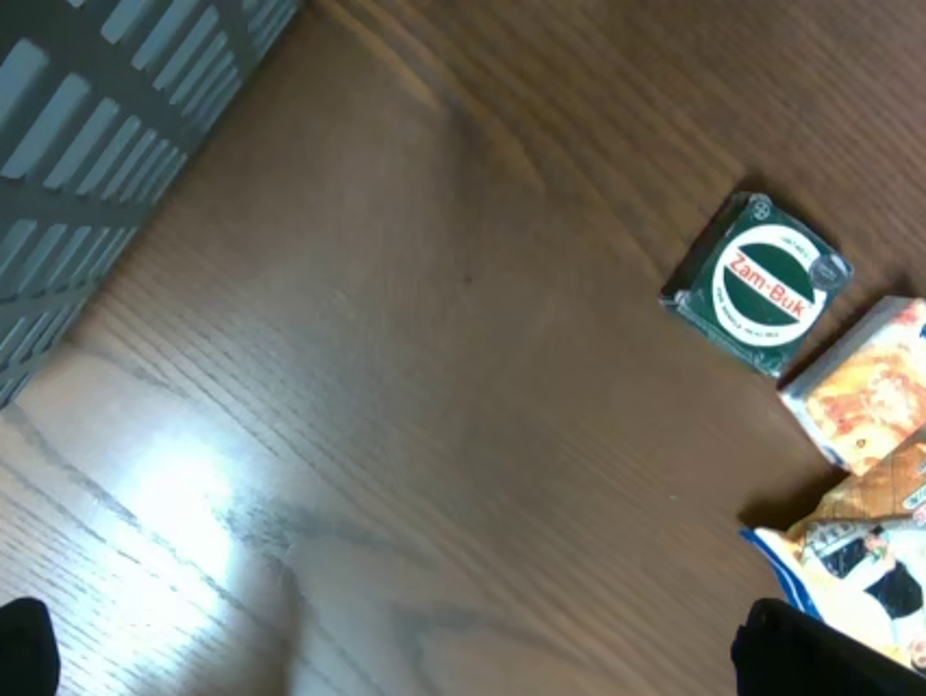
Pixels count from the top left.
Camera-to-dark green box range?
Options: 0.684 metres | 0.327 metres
0.327 metres

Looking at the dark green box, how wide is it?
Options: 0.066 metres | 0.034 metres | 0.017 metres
0.066 metres

